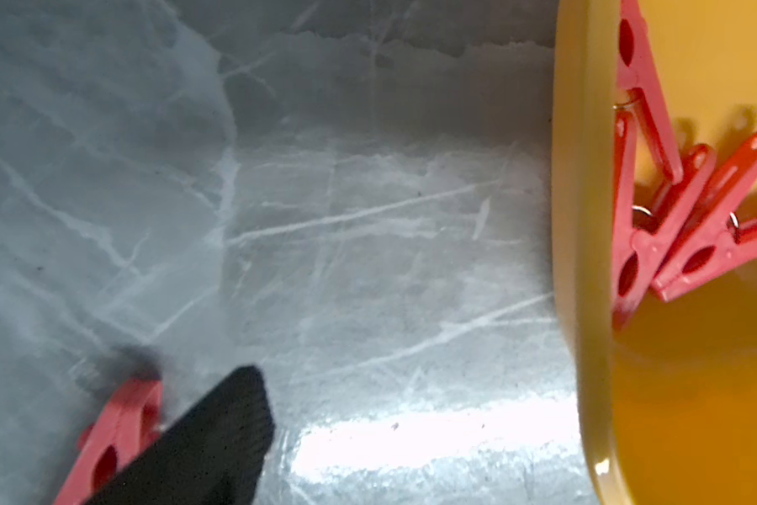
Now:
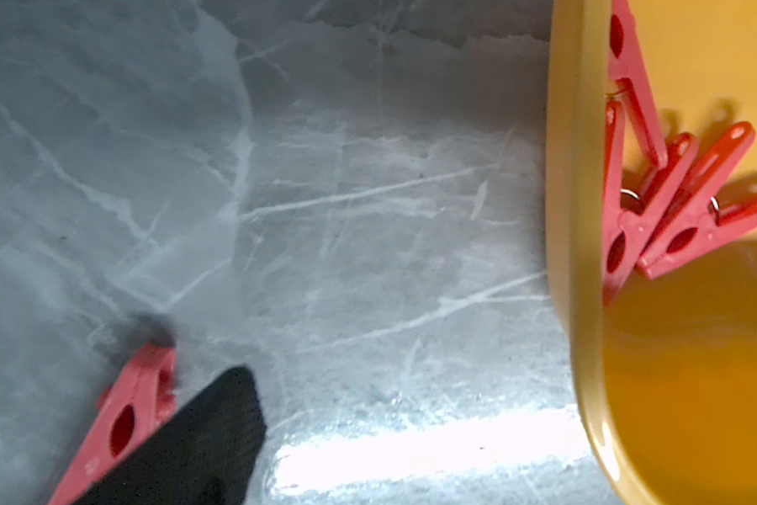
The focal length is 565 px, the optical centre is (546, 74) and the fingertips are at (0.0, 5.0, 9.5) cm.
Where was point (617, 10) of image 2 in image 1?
[627, 15]
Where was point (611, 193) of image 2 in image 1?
[622, 210]
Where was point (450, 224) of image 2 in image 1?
[451, 245]
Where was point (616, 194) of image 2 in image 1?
[628, 211]
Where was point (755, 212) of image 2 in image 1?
out of view
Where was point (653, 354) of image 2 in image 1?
[666, 379]
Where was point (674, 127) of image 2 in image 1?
[690, 138]
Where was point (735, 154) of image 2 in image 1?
[756, 165]
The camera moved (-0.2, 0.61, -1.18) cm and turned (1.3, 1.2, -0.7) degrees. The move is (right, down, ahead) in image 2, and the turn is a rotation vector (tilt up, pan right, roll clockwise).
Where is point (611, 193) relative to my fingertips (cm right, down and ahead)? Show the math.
Same point in image 1: (622, 210)
Lens distortion: small
Corrected for the turn = (622, 210) rotated by (-1.3, -1.2, 0.7) degrees = (609, 224)
Parallax in y = 224 - 193 = 31 px
Pixels from centre = 224 - 74 = 150 px
Depth = (focal length * move down - pixels from centre * move ahead) / parallax = (565 * 0.61 - 150 * (-1.18)) / 31 = (344.65 - (-177)) / 31 = 521.65 / 31 = 16.8 cm
Right of the camera ~ 1.9 cm
Down from the camera ~ 3.3 cm
From the fingertips = (right, down, depth) - fingertips = (1.9, 3.3, 16.8) - (0.0, 5.0, 9.5) = (1.9, -1.7, 7.3) cm
If I closed now, would that point be between the fingertips? no
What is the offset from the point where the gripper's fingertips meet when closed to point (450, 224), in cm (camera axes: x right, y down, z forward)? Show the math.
Same point in image 1: (451, 245)
Lens distortion: small
Corrected for the turn = (451, 245) rotated by (-1.3, -1.2, 0.7) degrees = (436, 259)
Parallax in y = 259 - 224 = 35 px
Pixels from centre = 259 - 74 = 185 px
Depth = (focal length * move down - pixels from centre * move ahead) / parallax = (565 * 0.61 - 185 * (-1.18)) / 35 = (344.65 - (-218.3)) / 35 = 562.95 / 35 = 16.1 cm
Right of the camera ~ -2.7 cm
Down from the camera ~ 4.0 cm
From the fingertips = (right, down, depth) - fingertips = (-2.7, 4.0, 16.1) - (0.0, 5.0, 9.5) = (-2.7, -1.0, 6.6) cm
If I closed now, would that point be between the fingertips? no
